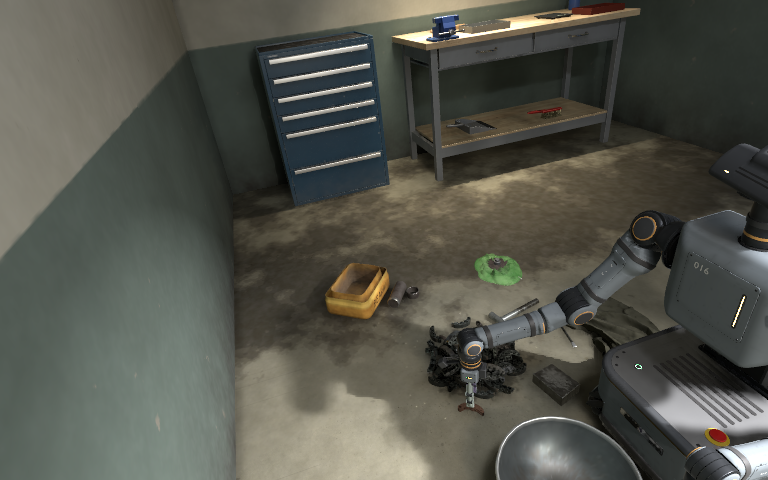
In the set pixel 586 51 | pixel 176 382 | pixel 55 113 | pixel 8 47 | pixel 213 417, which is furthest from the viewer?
pixel 586 51

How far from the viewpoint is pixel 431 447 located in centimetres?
133.3

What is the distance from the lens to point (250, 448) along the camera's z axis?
1401 mm

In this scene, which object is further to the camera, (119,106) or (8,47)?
(119,106)

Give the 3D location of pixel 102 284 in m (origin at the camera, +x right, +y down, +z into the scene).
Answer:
(-0.495, 0.078, 0.768)

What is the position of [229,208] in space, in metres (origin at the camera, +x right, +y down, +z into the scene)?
(-1.004, -0.205, 2.837)

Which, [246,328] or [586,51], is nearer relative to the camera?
[246,328]

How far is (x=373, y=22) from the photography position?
3004mm

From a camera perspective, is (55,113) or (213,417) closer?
(55,113)

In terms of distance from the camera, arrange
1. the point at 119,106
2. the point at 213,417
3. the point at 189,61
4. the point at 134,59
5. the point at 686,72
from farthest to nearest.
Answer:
the point at 686,72 > the point at 189,61 > the point at 134,59 > the point at 213,417 > the point at 119,106

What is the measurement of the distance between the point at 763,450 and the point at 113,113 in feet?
5.173

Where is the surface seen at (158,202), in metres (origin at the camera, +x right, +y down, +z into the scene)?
(-0.643, -0.107, 1.246)

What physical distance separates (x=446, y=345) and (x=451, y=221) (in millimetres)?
1036

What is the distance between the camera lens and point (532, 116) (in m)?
3.274

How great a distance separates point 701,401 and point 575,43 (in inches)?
98.57

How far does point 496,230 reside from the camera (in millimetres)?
2390

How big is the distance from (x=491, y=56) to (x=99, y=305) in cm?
263.7

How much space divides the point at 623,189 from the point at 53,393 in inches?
111.68

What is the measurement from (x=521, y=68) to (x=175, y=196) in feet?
9.728

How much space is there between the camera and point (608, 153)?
123.32 inches

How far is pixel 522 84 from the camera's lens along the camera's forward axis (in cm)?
354.9

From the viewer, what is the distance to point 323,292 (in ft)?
6.823

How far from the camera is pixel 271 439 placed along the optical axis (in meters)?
1.421
